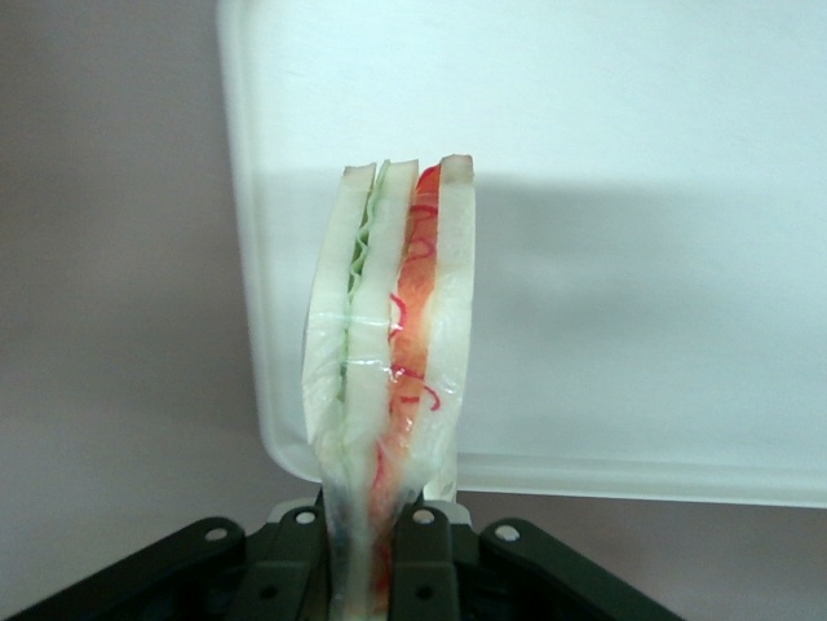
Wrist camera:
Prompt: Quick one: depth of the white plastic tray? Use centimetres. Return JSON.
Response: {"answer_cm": 25.3}

